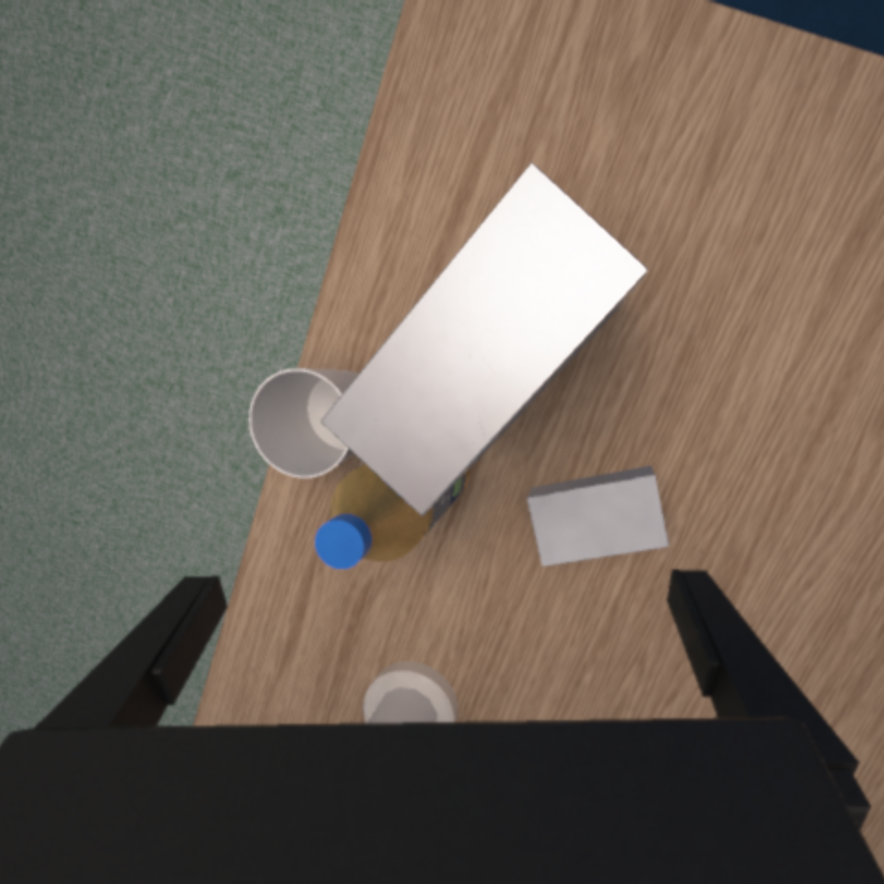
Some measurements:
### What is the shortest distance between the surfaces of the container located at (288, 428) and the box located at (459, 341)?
0.050 metres.

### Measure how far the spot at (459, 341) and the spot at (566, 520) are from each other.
0.251 metres.

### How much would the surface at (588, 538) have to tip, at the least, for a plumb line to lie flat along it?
90°.

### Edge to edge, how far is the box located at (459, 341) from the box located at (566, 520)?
0.052 metres.

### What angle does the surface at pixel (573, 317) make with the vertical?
90°.

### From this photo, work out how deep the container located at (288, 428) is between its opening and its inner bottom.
0.083 metres.

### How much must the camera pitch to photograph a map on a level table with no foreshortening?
18°.

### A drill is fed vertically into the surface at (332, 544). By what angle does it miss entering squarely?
0°.

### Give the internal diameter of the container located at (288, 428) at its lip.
0.082 metres.

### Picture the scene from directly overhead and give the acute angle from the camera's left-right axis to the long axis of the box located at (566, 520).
14°.

